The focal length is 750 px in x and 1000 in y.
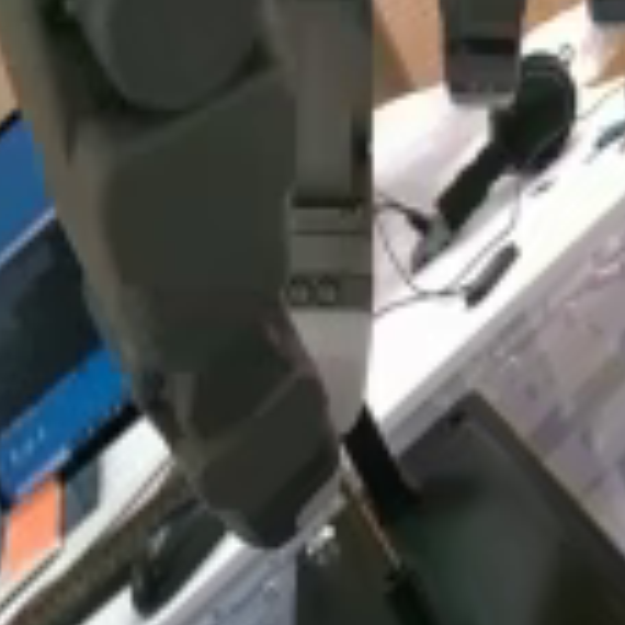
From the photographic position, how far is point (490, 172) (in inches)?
35.38

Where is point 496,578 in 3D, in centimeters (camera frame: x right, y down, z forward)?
(3.6, 3.9, 14.4)

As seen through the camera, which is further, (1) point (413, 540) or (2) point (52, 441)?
(2) point (52, 441)

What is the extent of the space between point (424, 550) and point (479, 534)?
1.8 cm

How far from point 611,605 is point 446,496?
7.8cm

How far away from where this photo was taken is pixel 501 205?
85.2cm

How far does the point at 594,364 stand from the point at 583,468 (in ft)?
0.147

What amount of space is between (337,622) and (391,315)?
64.6 centimetres

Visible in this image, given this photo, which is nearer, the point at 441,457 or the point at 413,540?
the point at 413,540

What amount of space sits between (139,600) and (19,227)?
503 mm

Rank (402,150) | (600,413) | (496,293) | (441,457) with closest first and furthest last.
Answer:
(600,413)
(441,457)
(496,293)
(402,150)

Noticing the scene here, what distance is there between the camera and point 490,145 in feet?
3.027

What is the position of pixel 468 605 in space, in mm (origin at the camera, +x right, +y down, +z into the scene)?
(31, 43, 145)

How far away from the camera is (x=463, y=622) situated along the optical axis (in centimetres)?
14.2

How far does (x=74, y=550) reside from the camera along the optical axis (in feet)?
3.776

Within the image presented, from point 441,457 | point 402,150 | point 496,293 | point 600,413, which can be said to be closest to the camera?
point 600,413

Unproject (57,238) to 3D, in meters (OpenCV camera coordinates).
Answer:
(-0.306, -0.069, 0.976)

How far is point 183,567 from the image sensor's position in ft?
1.995

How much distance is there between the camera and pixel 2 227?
989 mm

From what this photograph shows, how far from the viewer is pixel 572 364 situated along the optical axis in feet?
0.716

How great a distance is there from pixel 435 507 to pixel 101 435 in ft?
2.744

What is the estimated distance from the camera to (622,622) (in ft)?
0.358
